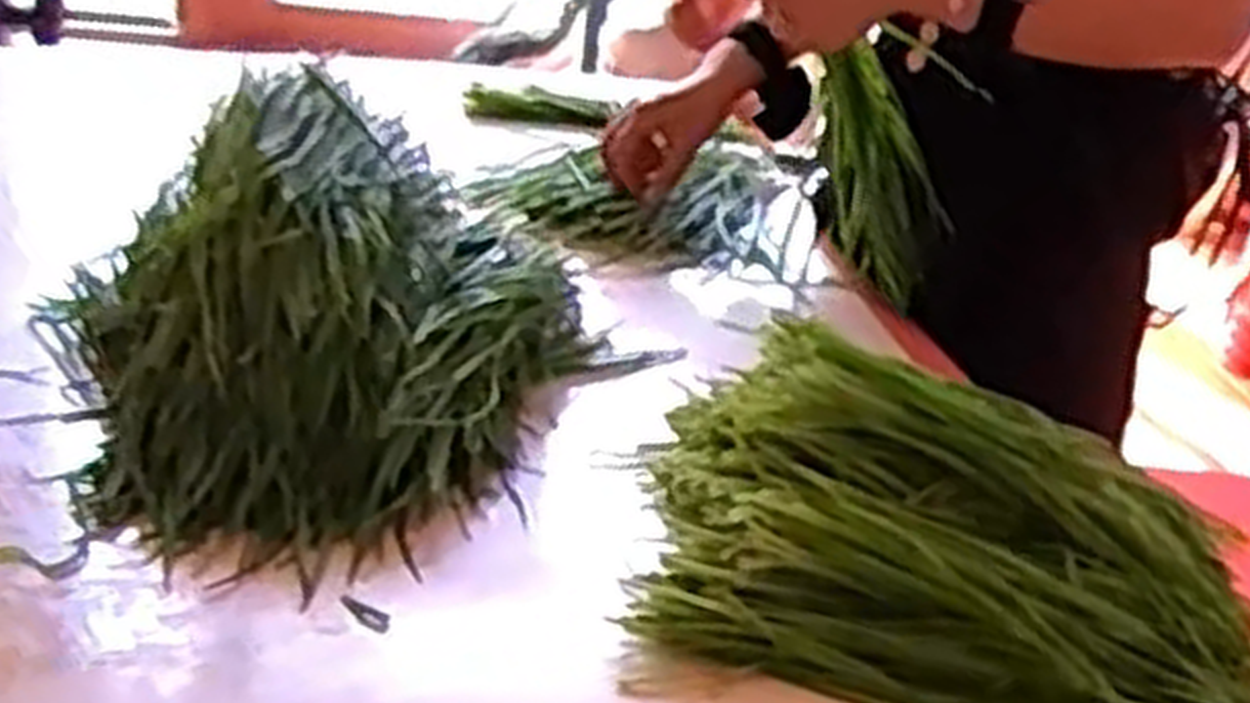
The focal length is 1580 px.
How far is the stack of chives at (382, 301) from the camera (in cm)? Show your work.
Edge pixels: (424, 151), (85, 541)
True size ≈ 29.9 cm
Apparent size = √((424 - 85)² + (541 - 151)²) = 517 px
Depth = focal length × true size / apparent size = 1580 × 29.9 / 517 = 91.4 cm
